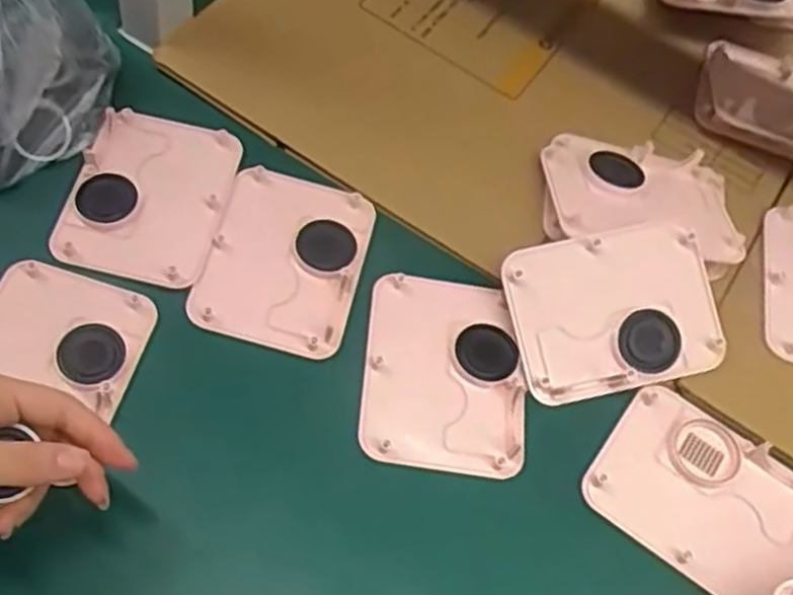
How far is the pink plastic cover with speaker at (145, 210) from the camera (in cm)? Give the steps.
Opposite edges: (173, 121), (117, 277)
Physical size ≈ 10.8 cm
Size in the image = sqrt((173 - 117)^2 + (277 - 121)^2) = 166 px
Focal length ≈ 810 px
Distance = focal length * physical size / size in the image = 810 * 10.8 / 166 = 52.7 cm
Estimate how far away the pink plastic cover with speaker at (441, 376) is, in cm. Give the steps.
Opposite edges: (442, 281), (442, 473)
Physical size ≈ 11.6 cm
Size in the image = 473 - 281 = 192 px
Distance = focal length * physical size / size in the image = 810 * 11.6 / 192 = 48.9 cm
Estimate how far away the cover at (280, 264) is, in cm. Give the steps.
Opposite edges: (303, 179), (257, 345)
Physical size ≈ 11.0 cm
Size in the image = sqrt((303 - 257)^2 + (345 - 179)^2) = 172 px
Distance = focal length * physical size / size in the image = 810 * 11.0 / 172 = 51.8 cm
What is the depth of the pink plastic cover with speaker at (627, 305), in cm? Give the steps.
Opposite edges: (513, 333), (712, 288)
Physical size ≈ 12.5 cm
Size in the image = sqrt((712 - 513)^2 + (333 - 288)^2) = 204 px
Distance = focal length * physical size / size in the image = 810 * 12.5 / 204 = 49.6 cm
